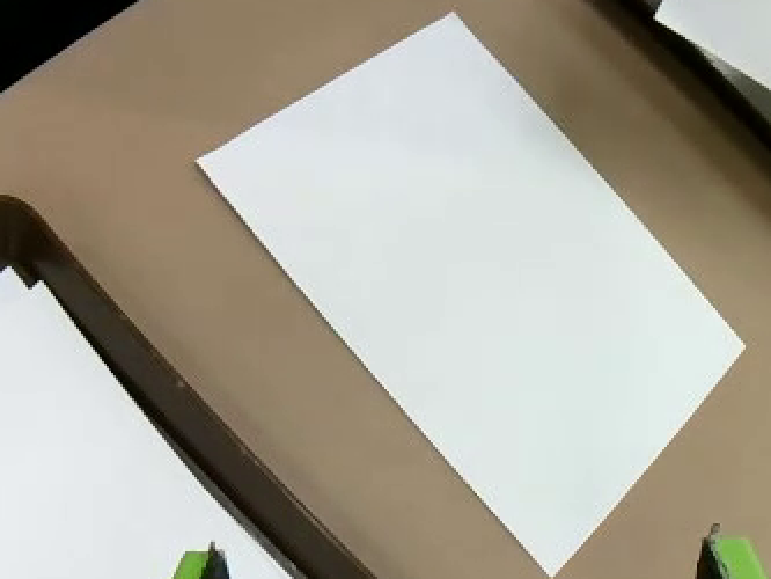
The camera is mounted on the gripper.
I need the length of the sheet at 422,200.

29 centimeters.

